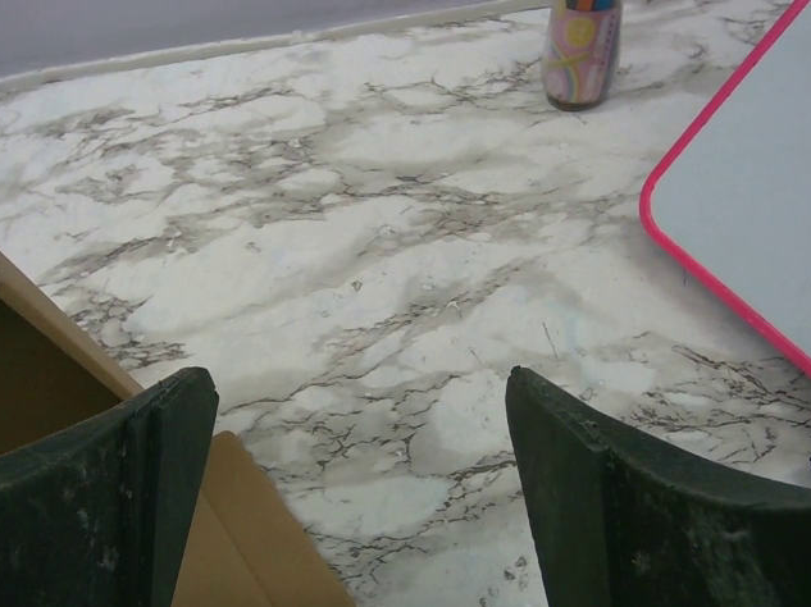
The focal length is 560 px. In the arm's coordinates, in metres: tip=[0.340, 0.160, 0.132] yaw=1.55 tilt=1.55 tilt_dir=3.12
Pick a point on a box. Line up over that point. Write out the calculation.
Box: pixel (5, 372)
Going straight down, the gripper lands at: (418, 523)
Offset right in the image ≈ -0.147 m
Offset up in the image ≈ 0.037 m
Image right, in the arm's axes = (cos(yaw), sin(yaw)) = (cos(1.55), sin(1.55)) = (0.021, 1.000)
Image up, in the arm's axes = (-sin(yaw), cos(yaw)) = (-1.000, 0.021)
Move = offset right × image right + offset up × image up = -0.147 × (0.021, 1.000) + 0.037 × (-1.000, 0.021) = (-0.040, -0.146) m
Goal = tip + move = (0.340, 0.160) + (-0.040, -0.146) = (0.300, 0.014) m
Length of the move = √((-0.040)² + (-0.146)²) = 0.151 m
Lined up before moving (within 0.02 m)? 0.151 ≥ 0.02, so no
